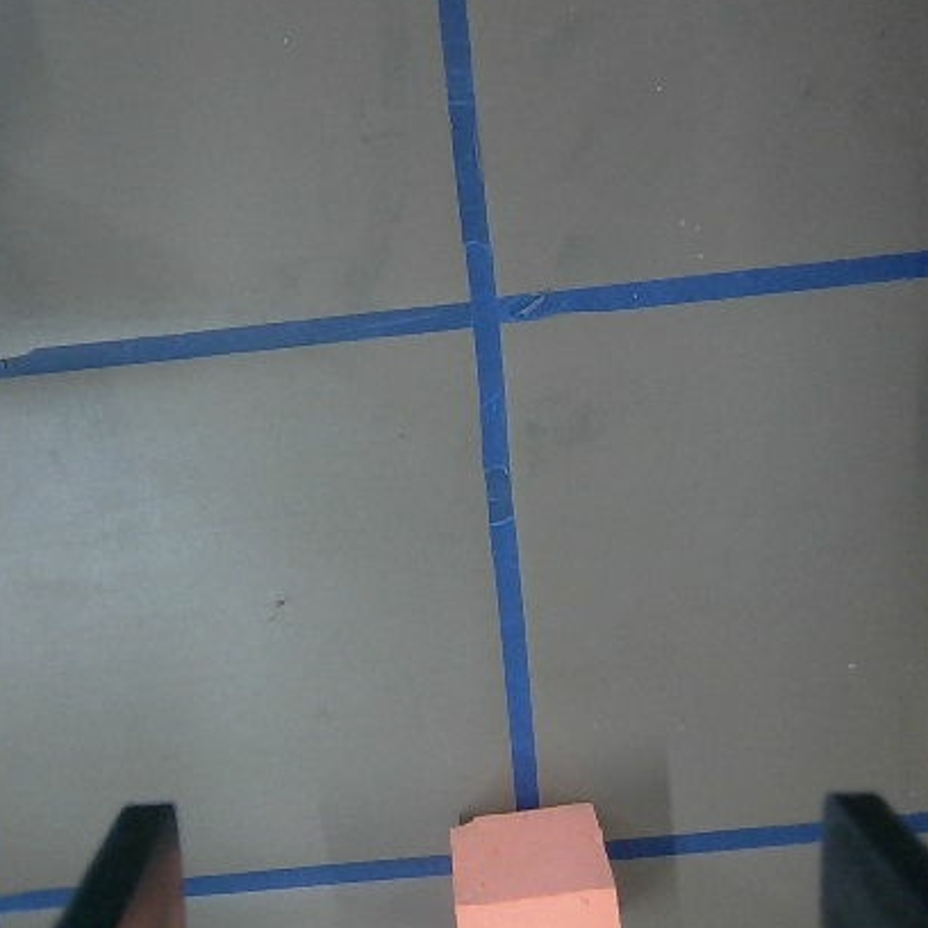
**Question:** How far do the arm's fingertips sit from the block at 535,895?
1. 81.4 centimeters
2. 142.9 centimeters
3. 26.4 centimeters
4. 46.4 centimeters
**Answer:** 3. 26.4 centimeters

